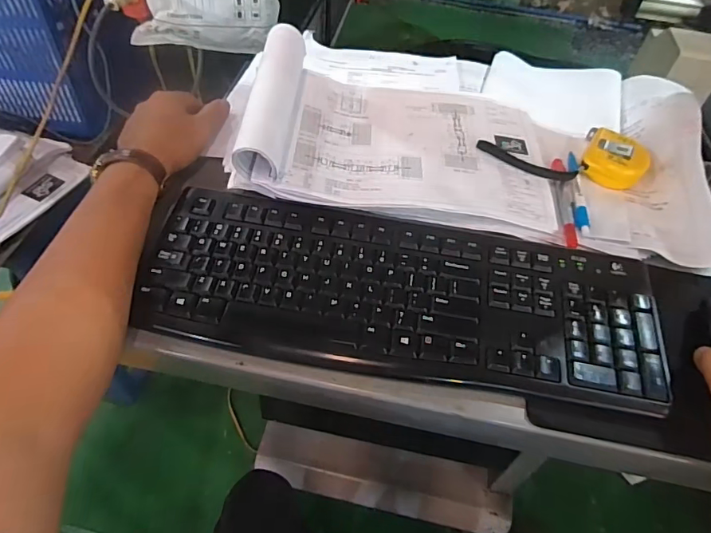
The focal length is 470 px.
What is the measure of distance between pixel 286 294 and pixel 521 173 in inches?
10.84

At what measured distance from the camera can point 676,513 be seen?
1.271 m

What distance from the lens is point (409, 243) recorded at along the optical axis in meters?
0.426

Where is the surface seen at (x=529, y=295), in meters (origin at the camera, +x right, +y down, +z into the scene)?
(0.149, 0.025, 0.401)

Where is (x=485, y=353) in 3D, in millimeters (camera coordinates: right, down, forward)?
(103, 68, 370)

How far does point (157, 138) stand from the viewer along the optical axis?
18.24 inches

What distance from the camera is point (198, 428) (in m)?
1.332

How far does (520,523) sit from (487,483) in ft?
0.562

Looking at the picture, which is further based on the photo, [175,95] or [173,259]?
[175,95]

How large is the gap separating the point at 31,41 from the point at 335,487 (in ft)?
3.785

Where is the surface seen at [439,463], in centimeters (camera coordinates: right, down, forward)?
(21.8, 51.2, 121.5)

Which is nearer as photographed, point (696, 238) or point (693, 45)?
point (696, 238)

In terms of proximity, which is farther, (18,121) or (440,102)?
(18,121)

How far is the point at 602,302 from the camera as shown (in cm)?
40.0

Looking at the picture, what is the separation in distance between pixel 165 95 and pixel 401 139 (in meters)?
0.253

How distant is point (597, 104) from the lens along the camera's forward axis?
58.9cm

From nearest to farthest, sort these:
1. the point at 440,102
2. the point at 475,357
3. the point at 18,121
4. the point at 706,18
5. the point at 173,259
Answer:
1. the point at 475,357
2. the point at 173,259
3. the point at 440,102
4. the point at 18,121
5. the point at 706,18

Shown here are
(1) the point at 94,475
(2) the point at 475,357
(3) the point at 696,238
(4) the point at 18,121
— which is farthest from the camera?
(1) the point at 94,475

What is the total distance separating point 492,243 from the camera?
0.430 metres

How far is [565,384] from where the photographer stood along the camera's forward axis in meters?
0.360

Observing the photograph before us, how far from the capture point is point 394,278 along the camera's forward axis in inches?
15.97

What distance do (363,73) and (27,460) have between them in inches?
20.64

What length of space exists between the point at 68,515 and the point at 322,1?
88.08 inches
